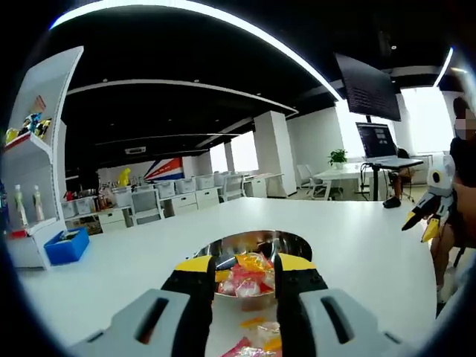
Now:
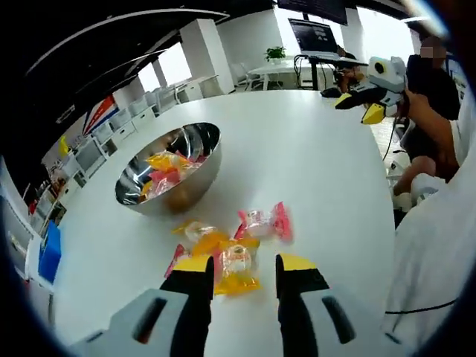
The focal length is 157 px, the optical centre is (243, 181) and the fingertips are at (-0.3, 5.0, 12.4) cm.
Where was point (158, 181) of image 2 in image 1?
[241, 278]
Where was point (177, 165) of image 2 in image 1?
[265, 268]
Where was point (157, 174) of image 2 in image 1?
[239, 270]
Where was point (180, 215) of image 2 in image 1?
[247, 311]
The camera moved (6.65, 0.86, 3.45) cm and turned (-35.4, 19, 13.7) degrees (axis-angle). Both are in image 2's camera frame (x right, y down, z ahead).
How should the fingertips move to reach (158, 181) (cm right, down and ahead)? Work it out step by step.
In image 1: (241, 278)
Lens distortion: too large to triangulate
Depth ≈ 20.7 cm
Right of the camera ≈ -12.5 cm
Down from the camera ≈ 0.0 cm
Offset = (right, down, depth) - fingertips = (-12.5, 0.0, 20.7) - (-0.3, 5.0, 12.4) = (-12.2, -5.0, 8.3) cm
Between the fingers? no
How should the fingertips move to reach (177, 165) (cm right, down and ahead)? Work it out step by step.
In image 1: (265, 268)
Lens distortion: too large to triangulate
Depth ≈ 21.9 cm
Right of the camera ≈ -9.9 cm
Down from the camera ≈ -2.3 cm
Offset = (right, down, depth) - fingertips = (-9.9, -2.3, 21.9) - (-0.3, 5.0, 12.4) = (-9.6, -7.3, 9.5) cm
Between the fingers? no
